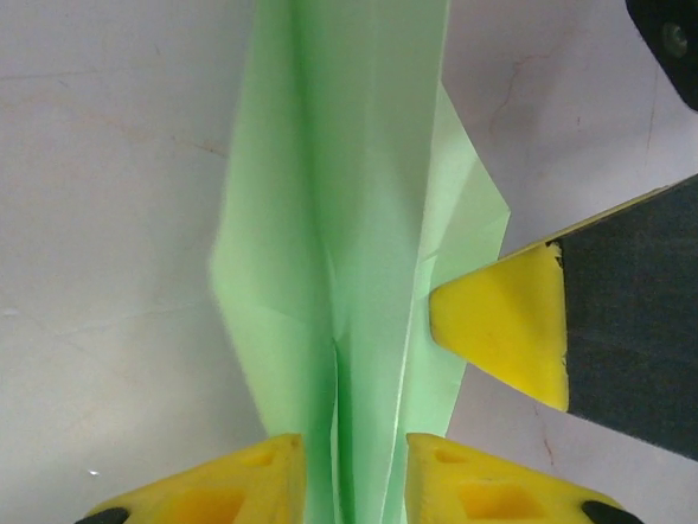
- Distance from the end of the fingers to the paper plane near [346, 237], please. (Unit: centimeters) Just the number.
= 5.5
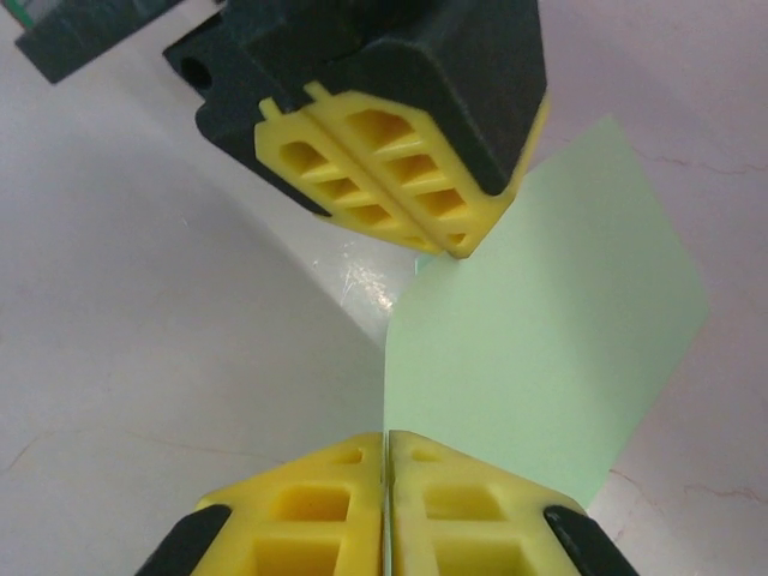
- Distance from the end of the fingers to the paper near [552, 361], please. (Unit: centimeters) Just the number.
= 9.5
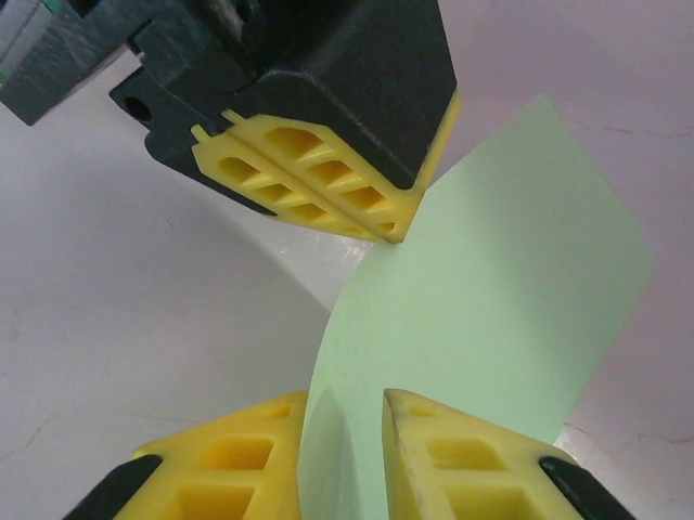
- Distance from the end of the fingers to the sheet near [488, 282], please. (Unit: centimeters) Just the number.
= 8.7
